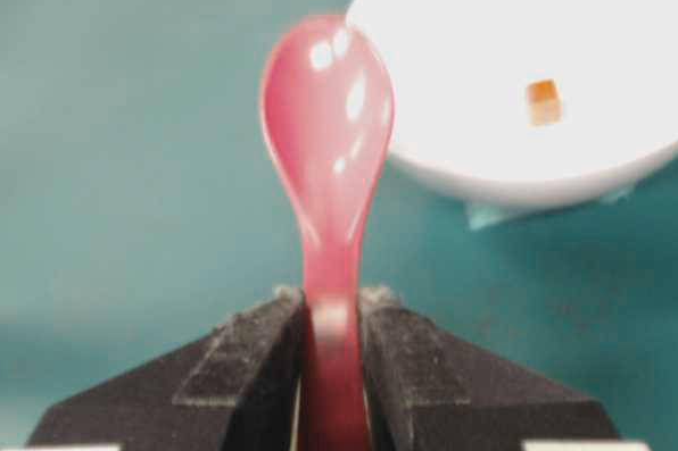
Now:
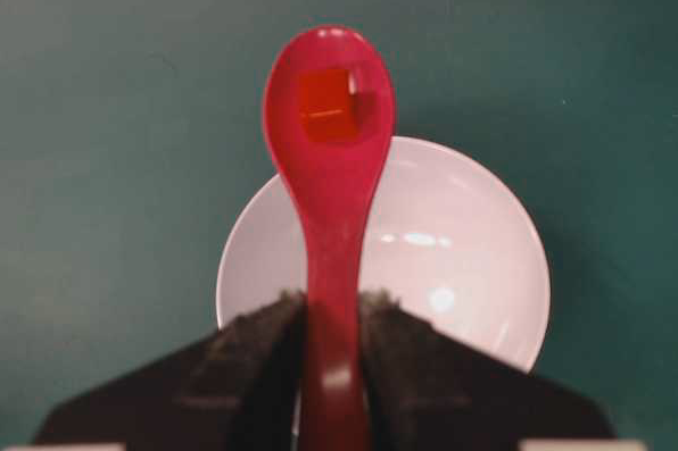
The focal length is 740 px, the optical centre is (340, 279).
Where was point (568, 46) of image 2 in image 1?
out of view
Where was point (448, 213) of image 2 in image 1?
[578, 22]
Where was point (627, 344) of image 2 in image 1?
out of view
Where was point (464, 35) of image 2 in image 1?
out of view
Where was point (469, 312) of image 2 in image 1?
[625, 104]
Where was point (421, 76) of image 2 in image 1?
out of view
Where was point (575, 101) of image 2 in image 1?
out of view
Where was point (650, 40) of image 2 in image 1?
out of view
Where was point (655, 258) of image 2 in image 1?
out of view
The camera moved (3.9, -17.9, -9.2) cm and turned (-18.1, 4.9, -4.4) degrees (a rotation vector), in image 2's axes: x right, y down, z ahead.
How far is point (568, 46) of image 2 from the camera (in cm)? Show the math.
Same point in image 1: out of view, so can't triangulate
Depth: about 44.1 cm
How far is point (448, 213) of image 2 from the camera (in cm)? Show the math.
Same point in image 1: (578, 22)
Lens distortion: small
Corrected for the turn = (578, 22) rotated by (18.1, -4.9, 4.4) degrees = (576, -250)
Parallax in y = -250 - 213 = -463 px
Pixels from centre = -250 - 279 = -529 px
Depth = (focal length * move down - pixels from centre * move ahead) / parallax = (740 * (-17.9) - (-529) * (-9.2)) / (-463) = (-13246 - 4866.8) / (-463) = -18112.8 / (-463) = 39.1 cm
